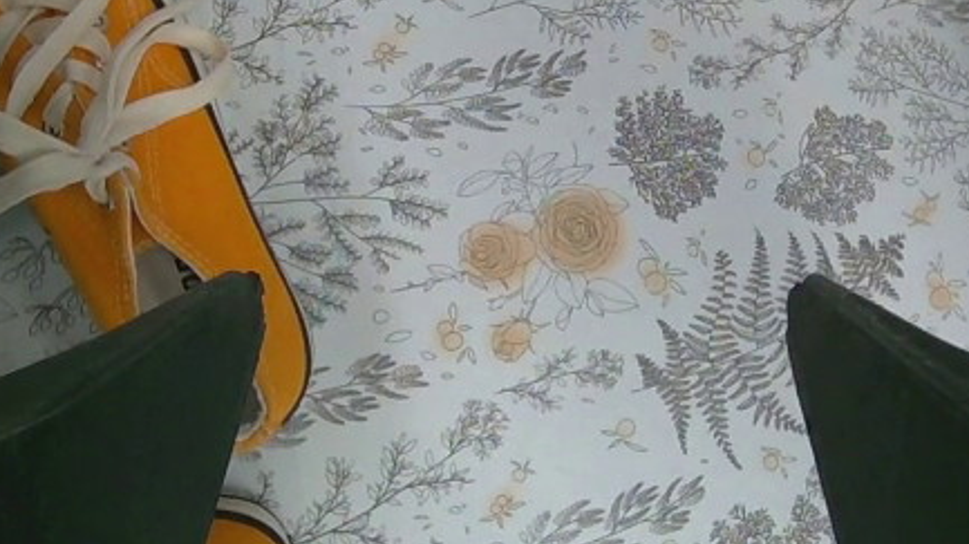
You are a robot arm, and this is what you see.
Poking the orange shoe located at (113,137) so it moves toward the image's vertical centre line: left or right side?
Answer:
left
To back off from the orange shoe located at (113,137), should the gripper head left or right in the camera's view?
Answer:
right
